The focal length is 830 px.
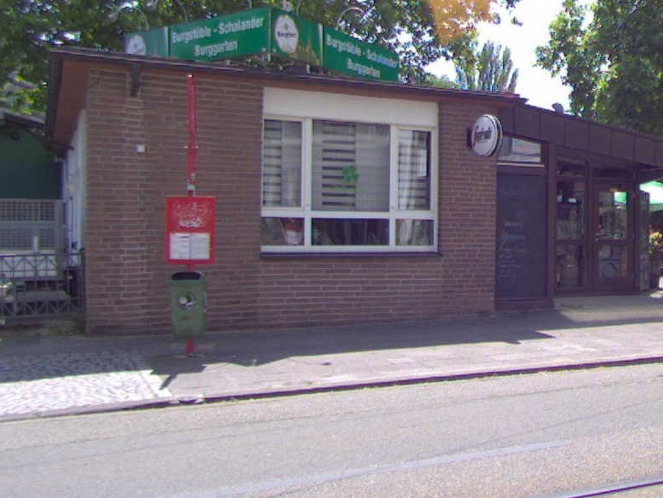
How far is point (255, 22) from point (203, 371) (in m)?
4.94

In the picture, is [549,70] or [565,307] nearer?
[565,307]

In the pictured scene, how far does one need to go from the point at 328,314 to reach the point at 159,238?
248 cm

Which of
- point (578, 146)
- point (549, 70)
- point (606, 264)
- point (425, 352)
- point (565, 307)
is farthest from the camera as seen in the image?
point (549, 70)

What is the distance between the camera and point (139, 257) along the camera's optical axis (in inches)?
454

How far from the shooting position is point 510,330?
11.1 metres

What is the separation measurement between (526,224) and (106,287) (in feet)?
21.2

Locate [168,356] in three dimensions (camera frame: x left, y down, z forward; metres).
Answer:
(1.69, 1.12, 9.72)

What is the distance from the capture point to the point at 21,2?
2139cm

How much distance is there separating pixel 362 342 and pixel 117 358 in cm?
269

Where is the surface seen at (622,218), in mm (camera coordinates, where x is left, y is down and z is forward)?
(-5686, -568, 15642)

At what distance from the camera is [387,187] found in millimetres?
12806

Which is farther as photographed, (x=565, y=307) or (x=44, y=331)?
(x=565, y=307)

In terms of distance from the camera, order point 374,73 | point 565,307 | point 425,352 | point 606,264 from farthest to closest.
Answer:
point 606,264
point 565,307
point 374,73
point 425,352

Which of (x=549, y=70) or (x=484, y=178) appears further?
(x=549, y=70)

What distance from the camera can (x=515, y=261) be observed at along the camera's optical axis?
44.7 ft

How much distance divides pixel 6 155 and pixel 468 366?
60.6 feet

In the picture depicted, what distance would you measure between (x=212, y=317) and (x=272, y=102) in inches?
116

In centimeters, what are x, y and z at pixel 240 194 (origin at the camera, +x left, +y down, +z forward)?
(117, -72, 1190)

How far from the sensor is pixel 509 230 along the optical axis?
1363 centimetres

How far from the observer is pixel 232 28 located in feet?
39.2

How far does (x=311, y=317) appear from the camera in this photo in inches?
482

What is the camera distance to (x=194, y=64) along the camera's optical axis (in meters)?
11.3
